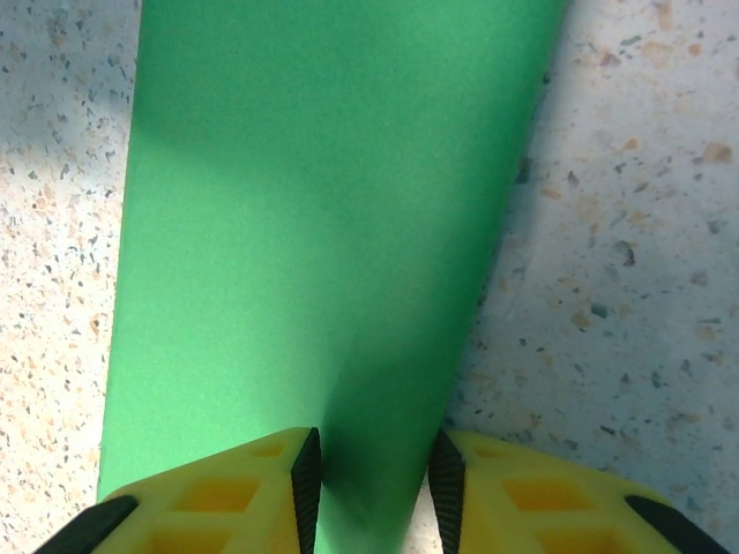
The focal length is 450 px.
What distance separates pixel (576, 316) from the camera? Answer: about 0.080 m
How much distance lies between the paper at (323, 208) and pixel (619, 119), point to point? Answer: about 0.055 m
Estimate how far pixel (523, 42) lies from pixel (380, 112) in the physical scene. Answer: about 0.027 m
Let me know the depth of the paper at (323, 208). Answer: about 0.092 m
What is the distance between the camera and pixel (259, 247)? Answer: about 0.100 m
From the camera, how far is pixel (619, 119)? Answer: about 0.073 m
